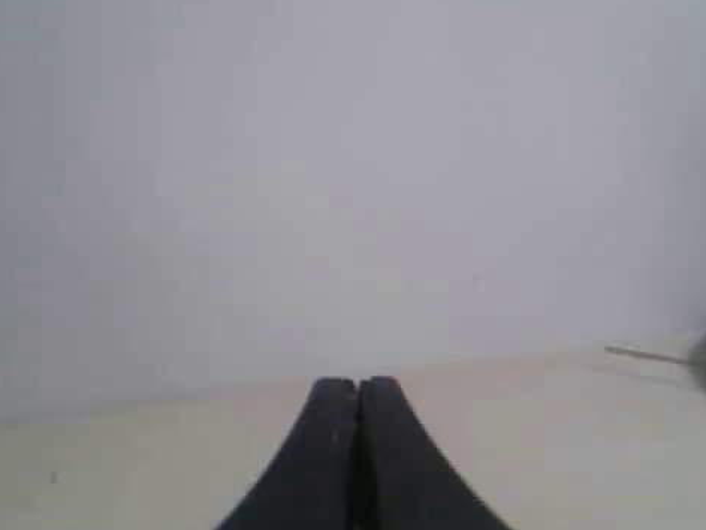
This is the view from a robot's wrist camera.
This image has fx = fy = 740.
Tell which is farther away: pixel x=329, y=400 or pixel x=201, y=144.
pixel x=201, y=144
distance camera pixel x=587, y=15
57.2 cm
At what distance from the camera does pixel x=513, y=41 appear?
57.3 cm
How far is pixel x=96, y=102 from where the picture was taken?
55.4 cm
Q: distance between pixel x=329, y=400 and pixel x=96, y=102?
50.5 cm
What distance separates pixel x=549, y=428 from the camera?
55.2 cm
